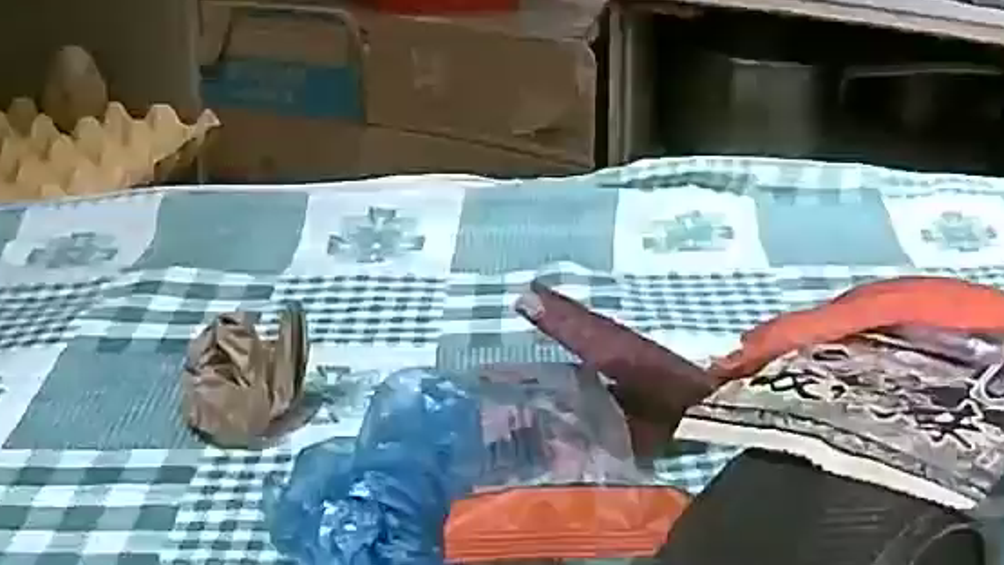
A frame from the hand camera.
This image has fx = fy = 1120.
i wonder if the small crumpled brown paper at (x=243, y=370) is wider than 0.019 m
Return JSON.
=> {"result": true}
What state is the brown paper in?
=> Crumpled up
Measure the straight-line distance from the blue plastic bag at (x=369, y=497) to the small crumpled brown paper at (x=243, y=370). Report lengths in meters. Return JSON.
=> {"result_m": 0.102}
The blue plastic bag at (x=369, y=497) is how far from the camera (meters)? Return JSON.
=> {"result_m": 0.307}
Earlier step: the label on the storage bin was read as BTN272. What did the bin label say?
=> The bin label said BTN272.
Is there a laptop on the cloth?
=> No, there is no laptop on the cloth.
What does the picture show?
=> A hand reaches over a green and white patterned cloth with crumpled brown paper, blue plastic and a clear and orange wrapper, with an egg tray and cardboard boxes behind.
